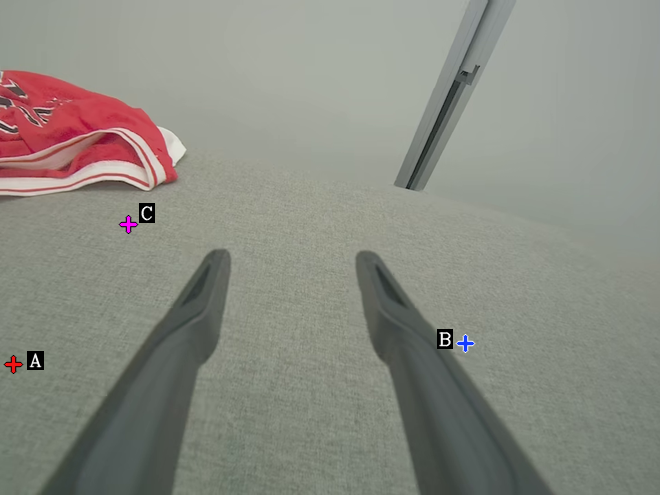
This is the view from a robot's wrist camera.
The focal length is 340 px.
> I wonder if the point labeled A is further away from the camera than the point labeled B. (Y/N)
N
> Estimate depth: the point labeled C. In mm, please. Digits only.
240
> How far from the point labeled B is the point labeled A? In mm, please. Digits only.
256
